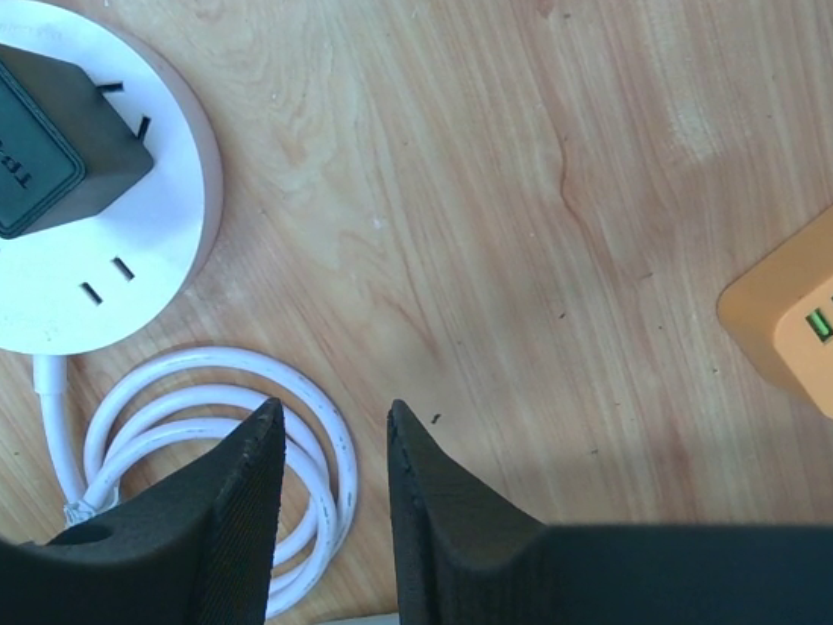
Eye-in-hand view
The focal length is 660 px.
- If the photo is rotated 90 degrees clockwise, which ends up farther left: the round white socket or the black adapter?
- the round white socket
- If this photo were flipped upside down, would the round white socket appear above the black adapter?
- yes
